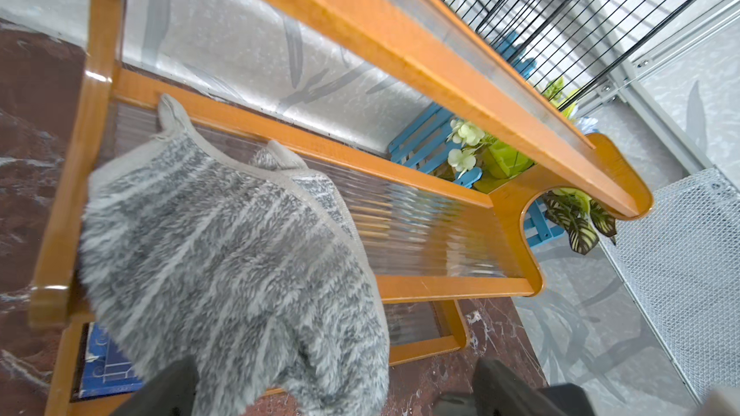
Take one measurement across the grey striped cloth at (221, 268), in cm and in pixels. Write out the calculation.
True size ≈ 18.5 cm
Edge pixels: (106, 164), (379, 411)
Size in the image = √((379 − 106)² + (411 − 164)²) = 368 px
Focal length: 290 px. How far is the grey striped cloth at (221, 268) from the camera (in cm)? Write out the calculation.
Depth = focal length × true size ÷ size in the image = 290 × 18.5 ÷ 368 = 14.6 cm
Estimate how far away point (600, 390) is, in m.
0.59
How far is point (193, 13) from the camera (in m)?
0.38
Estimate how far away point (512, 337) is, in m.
0.61
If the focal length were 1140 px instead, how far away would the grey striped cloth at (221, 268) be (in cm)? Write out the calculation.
Depth = focal length × true size ÷ size in the image = 1140 × 18.5 ÷ 368 = 57.3 cm
